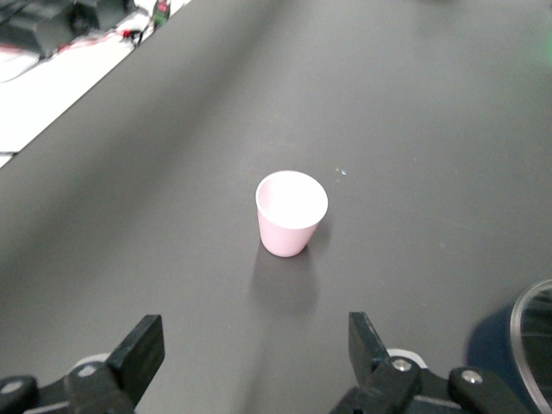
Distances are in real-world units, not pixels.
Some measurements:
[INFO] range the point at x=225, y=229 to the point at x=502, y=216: 15.4 inches.
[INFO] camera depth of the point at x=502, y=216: 18.7 inches.
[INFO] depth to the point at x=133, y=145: 19.1 inches.
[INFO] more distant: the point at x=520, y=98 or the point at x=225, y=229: The point at x=520, y=98.
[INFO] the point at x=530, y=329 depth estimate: 12.4 inches.
